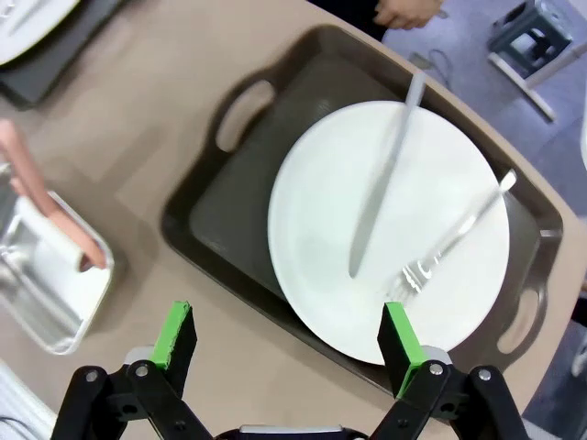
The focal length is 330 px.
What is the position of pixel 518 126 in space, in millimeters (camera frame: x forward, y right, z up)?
(1298, 1081, 482)

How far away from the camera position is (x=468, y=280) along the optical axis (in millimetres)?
312

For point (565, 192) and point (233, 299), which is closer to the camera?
point (233, 299)

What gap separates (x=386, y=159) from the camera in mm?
316

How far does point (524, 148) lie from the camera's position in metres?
1.28

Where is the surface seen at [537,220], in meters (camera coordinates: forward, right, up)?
(0.341, 0.305, 0.007)

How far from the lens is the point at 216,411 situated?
0.971 ft

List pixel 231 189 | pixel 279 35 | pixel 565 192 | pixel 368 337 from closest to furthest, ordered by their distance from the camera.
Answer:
pixel 368 337 < pixel 231 189 < pixel 279 35 < pixel 565 192

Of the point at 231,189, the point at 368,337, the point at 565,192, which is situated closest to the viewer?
the point at 368,337

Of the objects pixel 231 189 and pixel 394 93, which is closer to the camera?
pixel 231 189

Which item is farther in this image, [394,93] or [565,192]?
[565,192]

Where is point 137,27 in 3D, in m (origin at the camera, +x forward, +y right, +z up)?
(0.326, -0.193, 0.244)

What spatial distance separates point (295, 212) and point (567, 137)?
6.048ft

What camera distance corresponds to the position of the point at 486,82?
131.2 cm

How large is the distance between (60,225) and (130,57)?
213 millimetres

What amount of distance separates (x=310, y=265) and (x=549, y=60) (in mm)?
1719

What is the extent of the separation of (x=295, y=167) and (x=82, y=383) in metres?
0.26

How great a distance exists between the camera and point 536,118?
4.304ft

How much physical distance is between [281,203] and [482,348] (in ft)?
0.91

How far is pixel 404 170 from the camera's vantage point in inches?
12.57

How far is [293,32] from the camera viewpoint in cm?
34.1

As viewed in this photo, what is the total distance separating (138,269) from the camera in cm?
30.4

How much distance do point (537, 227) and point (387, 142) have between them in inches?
9.10
